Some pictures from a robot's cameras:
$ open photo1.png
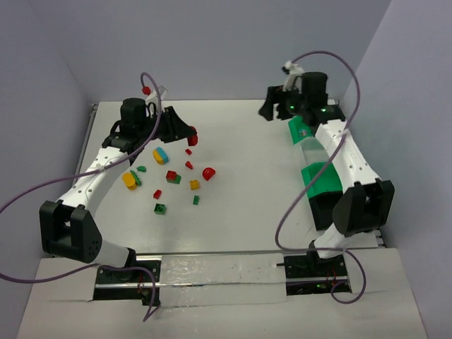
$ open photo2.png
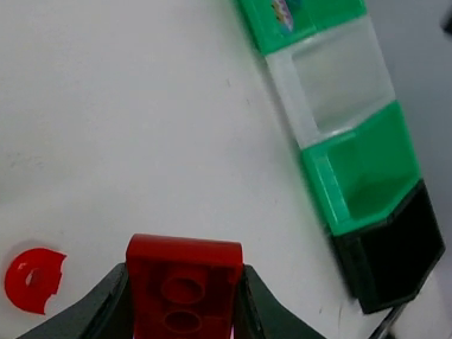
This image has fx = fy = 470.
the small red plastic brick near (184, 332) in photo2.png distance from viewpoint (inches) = 5.6
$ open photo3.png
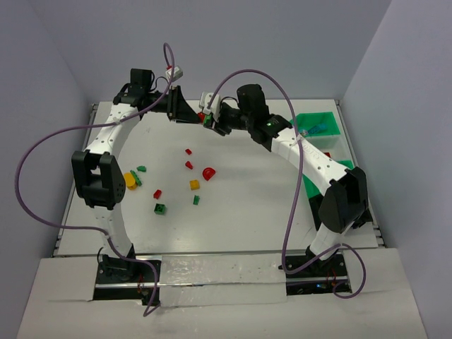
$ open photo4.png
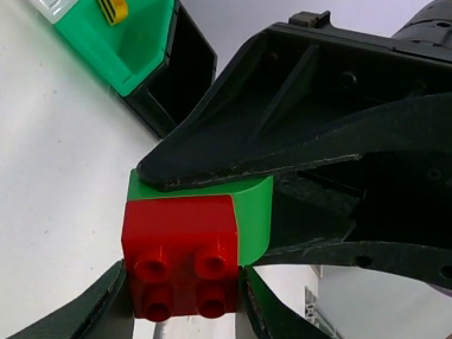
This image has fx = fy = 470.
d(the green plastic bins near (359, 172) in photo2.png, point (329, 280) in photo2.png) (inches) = 7.3
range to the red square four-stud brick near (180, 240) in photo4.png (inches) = 4.9
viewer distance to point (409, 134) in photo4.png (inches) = 5.8
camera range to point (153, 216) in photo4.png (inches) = 5.1
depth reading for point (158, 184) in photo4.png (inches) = 5.5
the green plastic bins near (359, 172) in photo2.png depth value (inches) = 28.2
